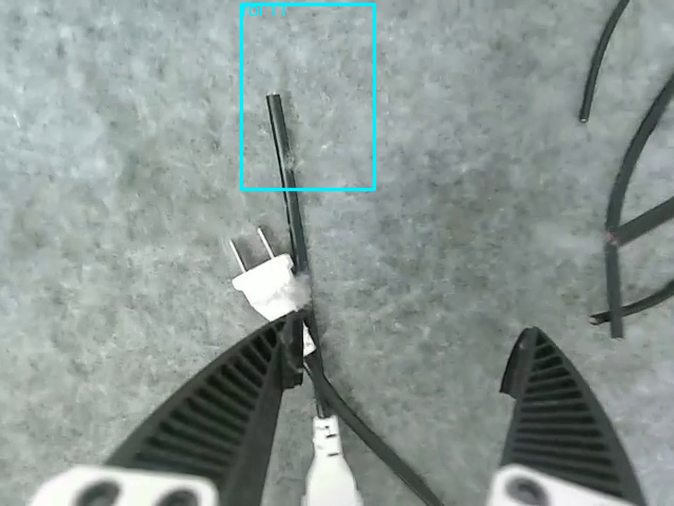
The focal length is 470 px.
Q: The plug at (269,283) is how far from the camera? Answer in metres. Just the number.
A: 0.184
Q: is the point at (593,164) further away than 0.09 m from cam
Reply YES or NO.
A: YES
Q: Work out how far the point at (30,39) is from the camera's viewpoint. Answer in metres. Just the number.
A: 0.182
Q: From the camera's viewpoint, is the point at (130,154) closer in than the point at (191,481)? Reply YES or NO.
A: NO
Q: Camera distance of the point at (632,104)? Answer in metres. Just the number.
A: 0.204
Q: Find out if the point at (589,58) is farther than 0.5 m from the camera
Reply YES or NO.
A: NO
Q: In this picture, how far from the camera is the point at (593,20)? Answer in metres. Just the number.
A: 0.201
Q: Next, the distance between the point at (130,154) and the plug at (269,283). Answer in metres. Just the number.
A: 0.075
